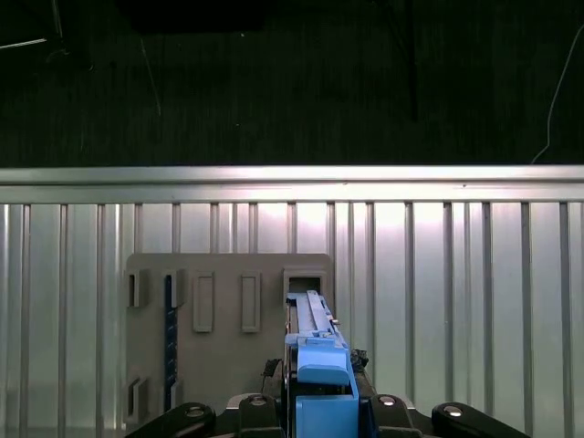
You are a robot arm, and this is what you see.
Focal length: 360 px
Is the fixture @ (218, 320) or the disk @ (314, 352) the nearer one? Answer: the disk
Say whether the spot at (312, 104) is located less than 2000 mm from the camera that shot this. Return a boolean. Answer: true
What distance separates the disk @ (314, 352) from the fixture @ (218, 320)? (Unit: millimetres) Roughly is fine. Answer: 243 mm
which is nearer, the spot at (340, 130) or the spot at (119, 340) Answer: the spot at (119, 340)
Is the spot at (62, 379) more in the foreground than the spot at (28, 128)? Return a boolean. Answer: true
Say the depth of the spot at (235, 309). (Unit: millimetres) Roughly is fine. Answer: 354 mm
From the camera, how far is the spot at (480, 106)? (Unit: millimetres) Roughly is fine. Answer: 1172 mm
